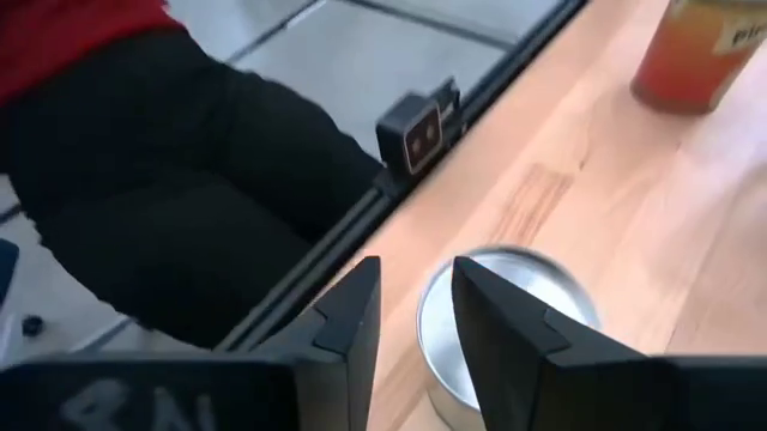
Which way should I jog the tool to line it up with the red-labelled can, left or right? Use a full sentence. To center on the red-labelled can, the arm must translate right.
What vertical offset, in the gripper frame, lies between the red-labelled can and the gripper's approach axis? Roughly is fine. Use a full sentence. The vertical component of the red-labelled can's offset from the gripper axis, in the wrist image, is 8 centimeters up.
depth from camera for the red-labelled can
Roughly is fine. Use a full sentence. The red-labelled can has a depth from the camera of 26 centimeters.
